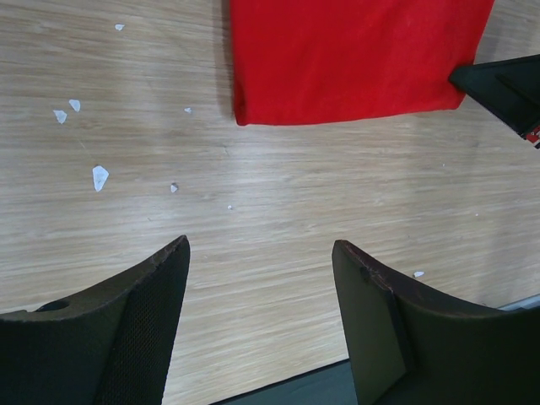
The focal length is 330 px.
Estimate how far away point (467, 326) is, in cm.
5.2
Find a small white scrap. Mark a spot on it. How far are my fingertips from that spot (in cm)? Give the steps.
Where the fingertips would meet: at (263, 245), depth ≈ 14.9 cm
Small white scrap: at (99, 173), depth ≈ 20.9 cm
Ahead = object depth − fingertip depth = 20.9 − 14.9 = 6.0 cm
Right of the fingertips ≈ -10.5 cm
Down from the fingertips ≈ -3.8 cm
Straight-line distance = √(ahead² + right² + down²) = √(6.0² + (-10.5)² + (-3.8)²) = 12.7 cm
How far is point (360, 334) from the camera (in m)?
0.11
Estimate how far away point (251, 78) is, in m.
0.21
